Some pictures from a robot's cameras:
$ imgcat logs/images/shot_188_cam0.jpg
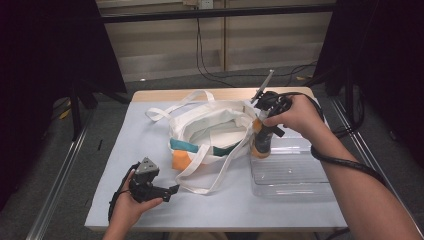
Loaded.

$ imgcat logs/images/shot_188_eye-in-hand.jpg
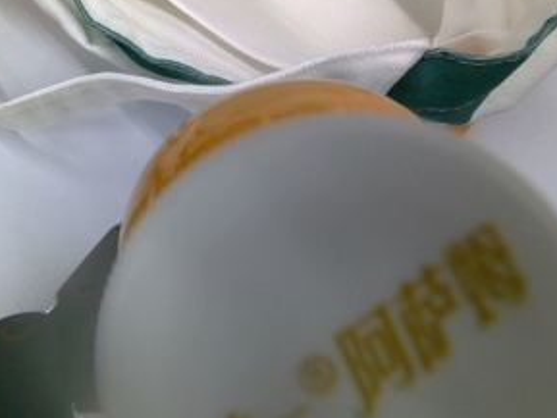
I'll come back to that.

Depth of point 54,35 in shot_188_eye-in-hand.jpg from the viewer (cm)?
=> 24.5 cm
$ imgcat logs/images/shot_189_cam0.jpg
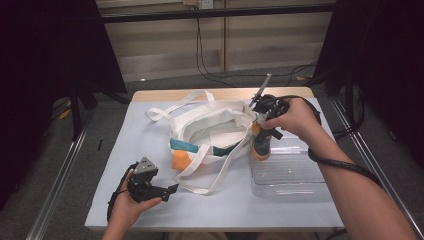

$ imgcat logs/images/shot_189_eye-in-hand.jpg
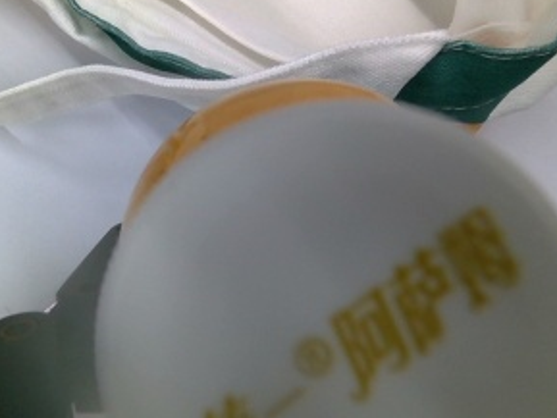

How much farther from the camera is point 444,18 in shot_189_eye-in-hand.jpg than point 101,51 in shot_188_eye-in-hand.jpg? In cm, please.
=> 4.4 cm
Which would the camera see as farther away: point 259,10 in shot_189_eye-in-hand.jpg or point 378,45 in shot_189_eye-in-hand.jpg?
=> Point 259,10 in shot_189_eye-in-hand.jpg
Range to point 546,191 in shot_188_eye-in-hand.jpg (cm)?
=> 24.5 cm
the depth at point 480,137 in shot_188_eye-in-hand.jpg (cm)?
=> 24.4 cm
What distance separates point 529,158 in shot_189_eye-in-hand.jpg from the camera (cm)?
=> 23.4 cm
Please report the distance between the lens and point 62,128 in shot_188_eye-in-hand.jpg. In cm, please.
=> 24.6 cm
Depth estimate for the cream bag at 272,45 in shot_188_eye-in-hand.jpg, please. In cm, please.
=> 24.2 cm
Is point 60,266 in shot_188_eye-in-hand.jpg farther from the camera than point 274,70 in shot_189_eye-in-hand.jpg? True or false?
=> True
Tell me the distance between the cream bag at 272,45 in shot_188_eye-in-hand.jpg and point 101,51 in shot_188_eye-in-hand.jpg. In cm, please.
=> 9.8 cm
